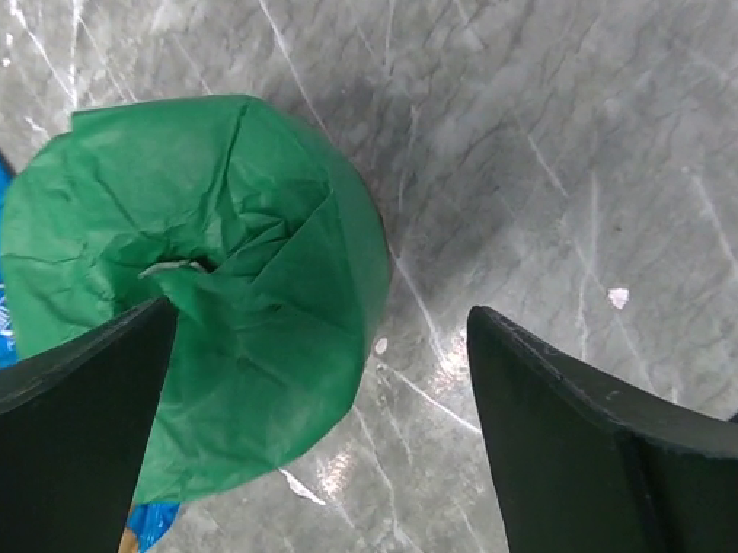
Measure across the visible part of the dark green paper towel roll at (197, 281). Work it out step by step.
Real span ≈ 10.8 cm
Edge pixels: (167, 100), (232, 486)
Span in the image = √((232 − 167)² + (486 − 100)²) = 391 px
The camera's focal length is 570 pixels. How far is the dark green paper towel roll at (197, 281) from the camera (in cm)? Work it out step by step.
Depth = focal length × real span / span in the image = 570 × 10.8 / 391 = 15.7 cm
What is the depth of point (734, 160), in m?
0.23
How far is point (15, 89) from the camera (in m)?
0.28
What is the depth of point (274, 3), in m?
0.25
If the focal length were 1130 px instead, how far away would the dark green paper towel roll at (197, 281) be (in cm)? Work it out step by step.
Depth = focal length × real span / span in the image = 1130 × 10.8 / 391 = 31.2 cm
